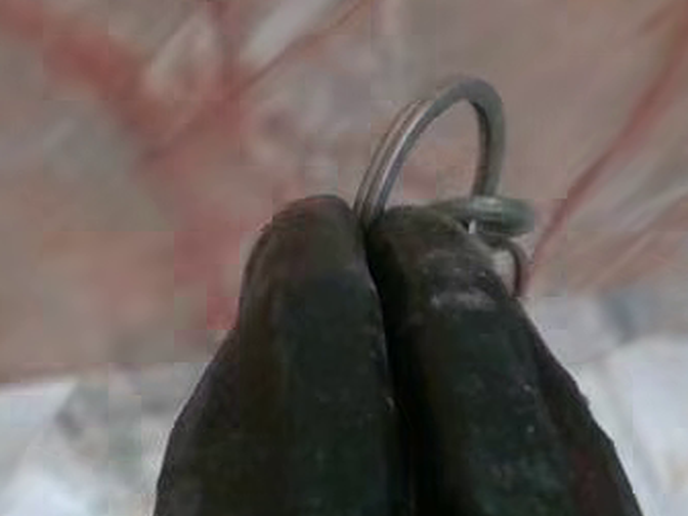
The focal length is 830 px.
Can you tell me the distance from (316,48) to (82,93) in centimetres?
9.1

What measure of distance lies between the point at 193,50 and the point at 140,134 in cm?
5.1

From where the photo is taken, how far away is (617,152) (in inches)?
19.13

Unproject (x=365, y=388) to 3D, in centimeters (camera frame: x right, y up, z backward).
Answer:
(0.2, -1.0, -6.2)

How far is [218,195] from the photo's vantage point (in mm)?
386

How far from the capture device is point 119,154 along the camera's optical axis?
33.5cm

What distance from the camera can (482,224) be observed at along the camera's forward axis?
0.432 feet

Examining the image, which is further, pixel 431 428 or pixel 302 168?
pixel 302 168

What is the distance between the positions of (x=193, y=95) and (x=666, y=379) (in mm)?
685

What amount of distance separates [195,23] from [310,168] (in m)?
0.119

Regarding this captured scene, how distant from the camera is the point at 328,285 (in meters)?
0.070

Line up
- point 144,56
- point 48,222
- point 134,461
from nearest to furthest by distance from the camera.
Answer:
point 144,56 → point 48,222 → point 134,461

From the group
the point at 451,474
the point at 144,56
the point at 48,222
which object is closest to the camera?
the point at 451,474

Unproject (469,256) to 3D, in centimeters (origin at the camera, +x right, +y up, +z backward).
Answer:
(1.2, 0.0, -7.7)

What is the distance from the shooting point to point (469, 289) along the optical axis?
2.83 inches

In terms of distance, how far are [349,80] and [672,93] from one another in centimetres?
20.4

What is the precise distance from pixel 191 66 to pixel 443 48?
10.8 centimetres

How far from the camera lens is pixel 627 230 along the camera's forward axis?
0.610 meters

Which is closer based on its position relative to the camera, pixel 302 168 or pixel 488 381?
pixel 488 381

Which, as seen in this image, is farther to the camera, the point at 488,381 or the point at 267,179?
the point at 267,179

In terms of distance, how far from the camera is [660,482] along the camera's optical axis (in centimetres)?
82.4

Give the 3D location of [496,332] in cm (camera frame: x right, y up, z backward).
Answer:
(1.2, -0.6, -6.7)

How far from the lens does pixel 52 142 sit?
316 mm
